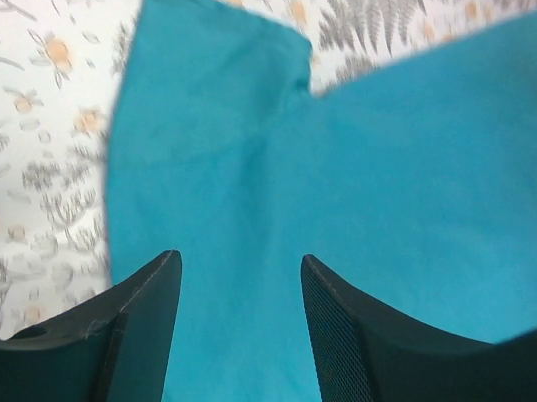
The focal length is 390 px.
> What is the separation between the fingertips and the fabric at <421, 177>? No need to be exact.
308 mm
